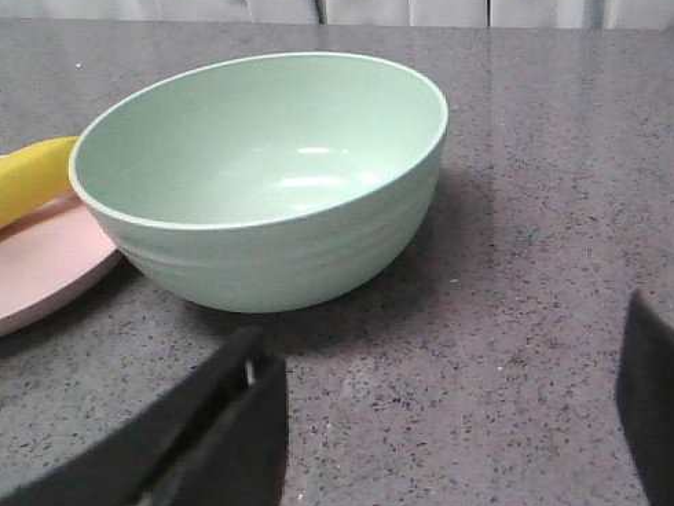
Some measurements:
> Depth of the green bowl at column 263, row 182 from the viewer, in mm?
461 millimeters
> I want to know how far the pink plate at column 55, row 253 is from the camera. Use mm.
437 millimeters
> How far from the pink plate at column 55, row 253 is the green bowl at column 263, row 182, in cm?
13.6 centimeters
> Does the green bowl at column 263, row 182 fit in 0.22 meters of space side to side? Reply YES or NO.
YES
